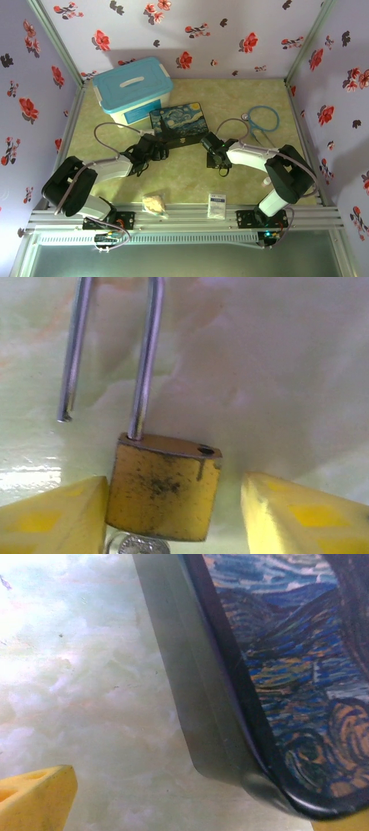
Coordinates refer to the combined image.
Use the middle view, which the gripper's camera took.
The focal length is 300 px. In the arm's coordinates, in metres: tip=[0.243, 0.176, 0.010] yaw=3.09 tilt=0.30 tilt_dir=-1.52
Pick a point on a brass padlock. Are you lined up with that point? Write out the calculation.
Brass padlock: pixel (163, 493)
Where the gripper would land: (175, 488)
Gap right in the picture ≈ -0.003 m
Gap up in the picture ≈ 0.005 m
Picture right, in the arm's axes = (cos(yaw), sin(yaw)) = (cos(3.09), sin(3.09)) = (-0.999, 0.052)
Picture up, in the arm's axes = (-sin(yaw), cos(yaw)) = (-0.052, -0.999)
Move = gap right × picture right + gap up × picture up = -0.003 × (-0.999, 0.052) + 0.005 × (-0.052, -0.999) = (0.003, -0.005) m
New position = tip + move = (0.243, 0.176) + (0.003, -0.005) = (0.246, 0.171) m
Distance to move = √(0.003² + (-0.005)²) = 0.006 m
Lined up (within 0.02 m)? 0.006 < 0.02, so yes
